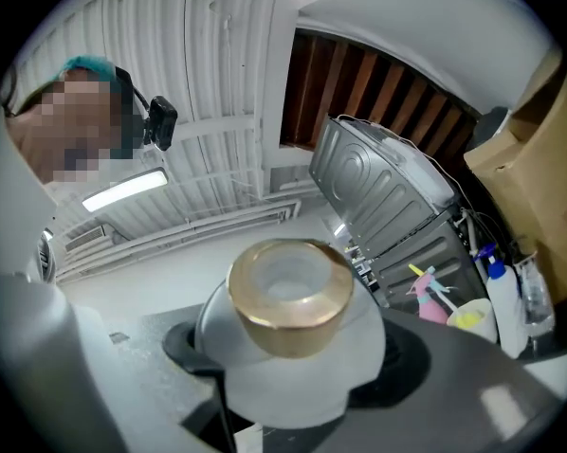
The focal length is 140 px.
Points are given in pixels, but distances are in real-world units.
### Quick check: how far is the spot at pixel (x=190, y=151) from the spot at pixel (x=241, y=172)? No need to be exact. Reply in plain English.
Approximately 0.8 meters.

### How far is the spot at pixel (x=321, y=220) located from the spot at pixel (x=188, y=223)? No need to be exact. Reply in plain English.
That's roughly 2.4 meters.

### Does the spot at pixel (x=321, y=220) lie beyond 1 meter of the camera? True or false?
true

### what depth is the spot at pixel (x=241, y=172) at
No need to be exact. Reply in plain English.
The spot at pixel (x=241, y=172) sits about 2.0 meters away.

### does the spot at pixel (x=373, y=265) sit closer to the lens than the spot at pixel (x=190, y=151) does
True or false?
true

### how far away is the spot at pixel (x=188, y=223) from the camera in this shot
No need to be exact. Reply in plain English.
Its depth is about 1.9 meters.

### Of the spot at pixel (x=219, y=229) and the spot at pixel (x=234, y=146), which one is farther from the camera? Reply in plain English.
I'd go with the spot at pixel (x=219, y=229).

